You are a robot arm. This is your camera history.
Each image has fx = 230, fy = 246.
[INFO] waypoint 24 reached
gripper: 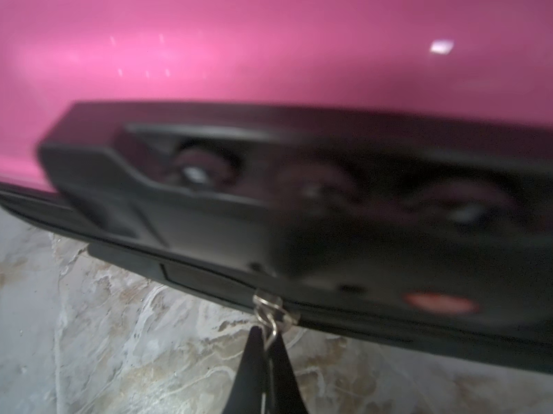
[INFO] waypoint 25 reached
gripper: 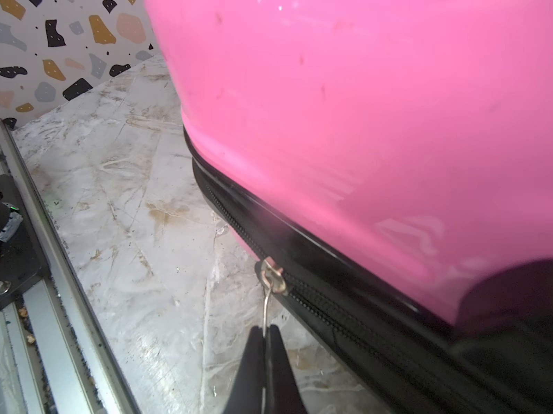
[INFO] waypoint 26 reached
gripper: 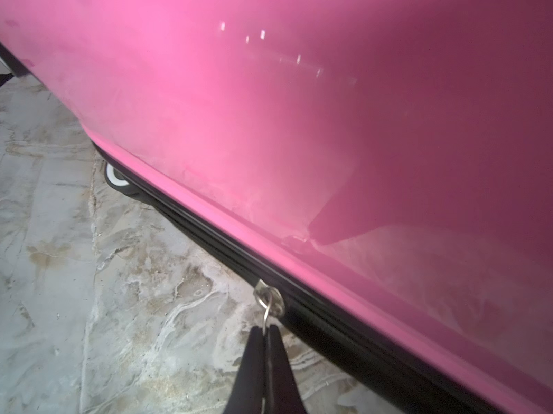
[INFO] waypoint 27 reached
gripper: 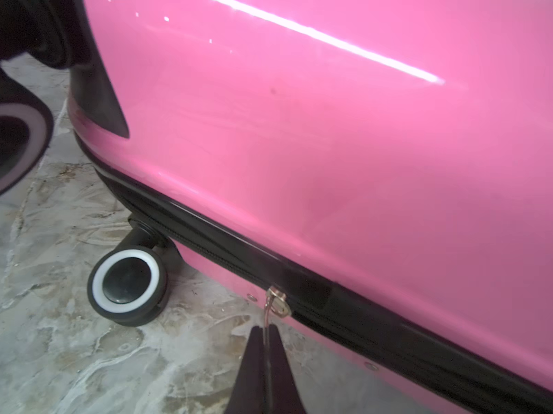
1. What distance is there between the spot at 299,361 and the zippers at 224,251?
I'd say 145 mm.
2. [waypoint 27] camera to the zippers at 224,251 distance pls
The zippers at 224,251 sit about 116 mm away.
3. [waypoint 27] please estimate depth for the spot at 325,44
That's 55 mm.
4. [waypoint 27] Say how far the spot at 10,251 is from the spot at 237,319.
roughly 238 mm
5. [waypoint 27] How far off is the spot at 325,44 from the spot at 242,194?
It's about 51 mm.
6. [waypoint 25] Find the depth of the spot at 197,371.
I'd say 186 mm.
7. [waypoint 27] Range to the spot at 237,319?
Its depth is about 216 mm.
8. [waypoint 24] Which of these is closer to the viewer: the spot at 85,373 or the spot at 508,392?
The spot at 508,392 is nearer.
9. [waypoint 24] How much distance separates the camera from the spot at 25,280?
Maybe 219 mm.
